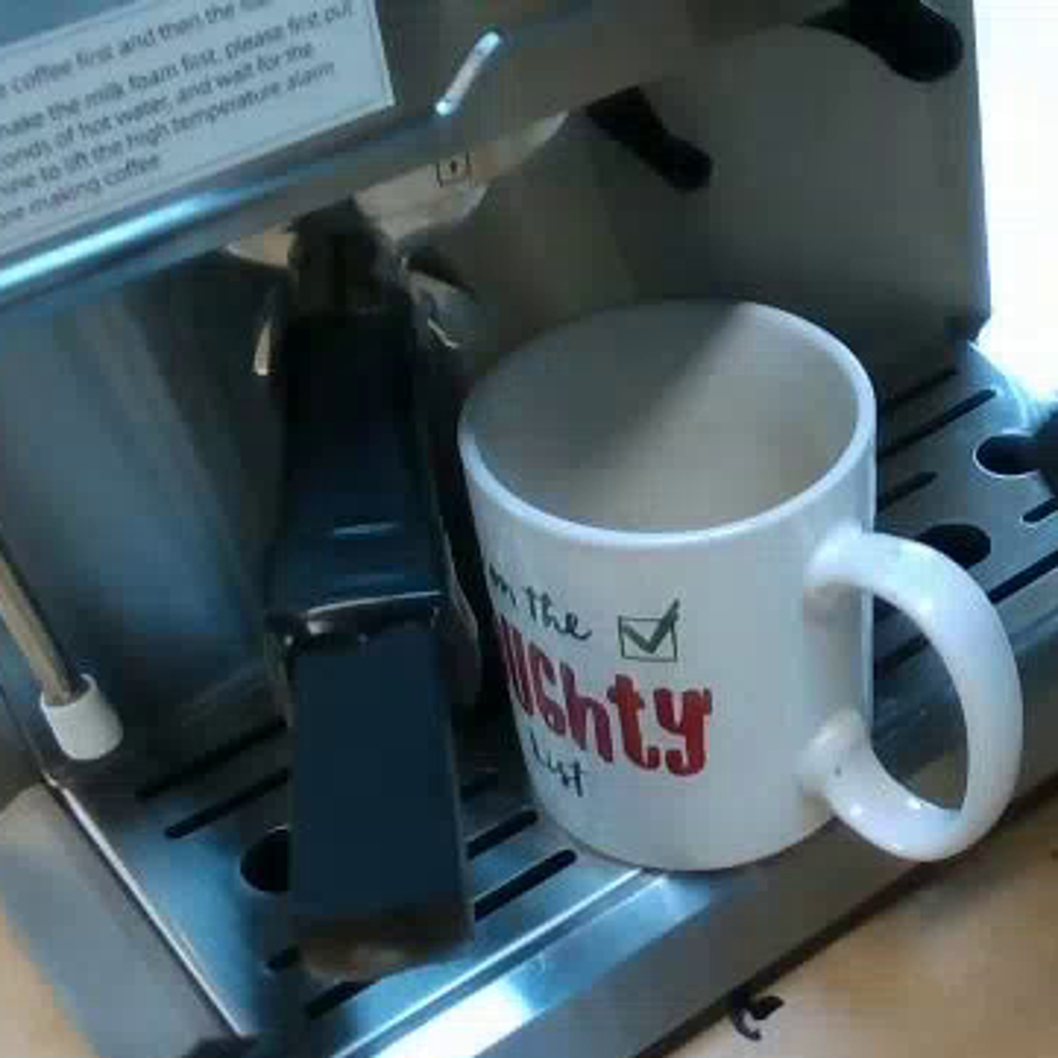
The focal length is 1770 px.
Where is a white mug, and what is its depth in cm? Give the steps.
Location: (669, 455)
Edges: (691, 304), (791, 846)
Apparent size = sqrt((791 - 691)^2 + (846 - 304)^2) = 551 px
Physical size: about 11.7 cm
Distance = focal length * physical size / apparent size = 1770 * 11.7 / 551 = 37.6 cm
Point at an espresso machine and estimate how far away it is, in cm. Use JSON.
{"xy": [63, 276], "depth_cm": 22.9}
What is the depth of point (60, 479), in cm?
35.7
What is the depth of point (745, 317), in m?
0.370
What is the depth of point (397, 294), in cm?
28.4
